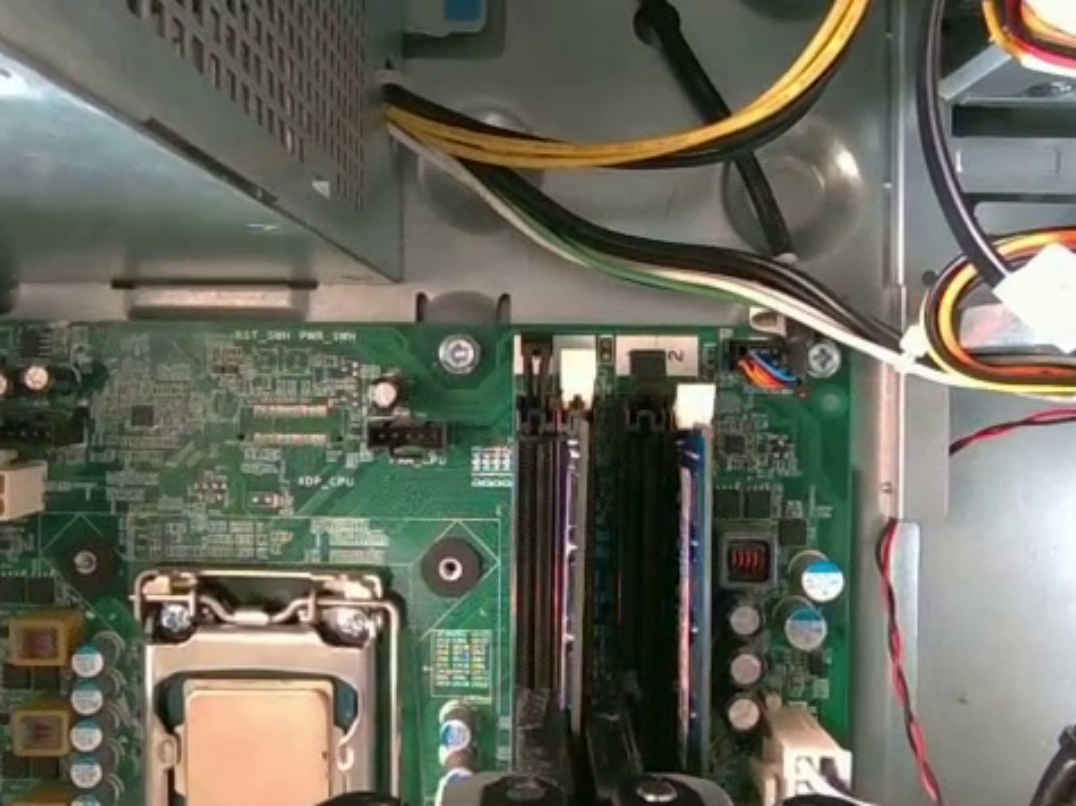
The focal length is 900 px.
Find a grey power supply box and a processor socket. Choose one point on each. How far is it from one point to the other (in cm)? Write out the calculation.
Grey power supply box: at (134, 23), depth ≈ 6.4 cm
Processor socket: at (257, 748), depth ≈ 17.7 cm
Offset across the image ≈ 10.2 cm
Depth offset = 17.7 − 6.4 = 11.3 cm
Distance = √(offset across the image² + depth offset²) = √(10.2² + 11.3²) = 15.2 cm
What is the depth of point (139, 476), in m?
0.18
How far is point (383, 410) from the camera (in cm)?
17.8
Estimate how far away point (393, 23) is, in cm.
17.7
